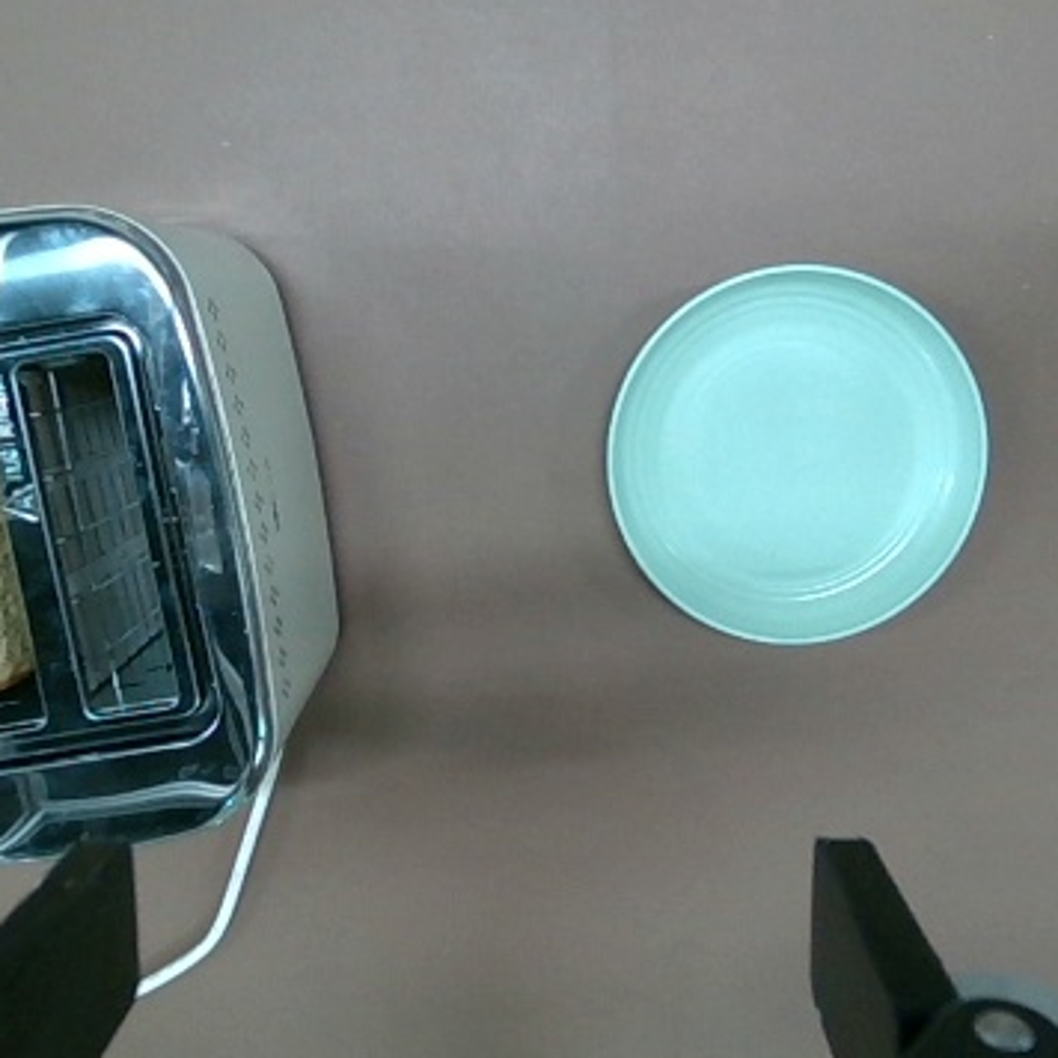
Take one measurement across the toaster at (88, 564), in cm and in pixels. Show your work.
Actual size ≈ 24.5 cm
Opposite edges: (10, 209), (150, 839)
Size in pixels = √((150 − 10)² + (839 − 209)²) = 645 px
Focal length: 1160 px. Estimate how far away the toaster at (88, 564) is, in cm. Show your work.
Distance from the camera = focal length × actual size ÷ size in pixels = 1160 × 24.5 ÷ 645 = 44.1 cm
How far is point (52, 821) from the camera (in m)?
0.444
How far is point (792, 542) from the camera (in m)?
0.620
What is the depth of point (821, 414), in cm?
61.2
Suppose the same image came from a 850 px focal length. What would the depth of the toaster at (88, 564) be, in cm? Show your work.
Distance from the camera = focal length × actual size ÷ size in pixels = 850 × 24.5 ÷ 645 = 32.3 cm
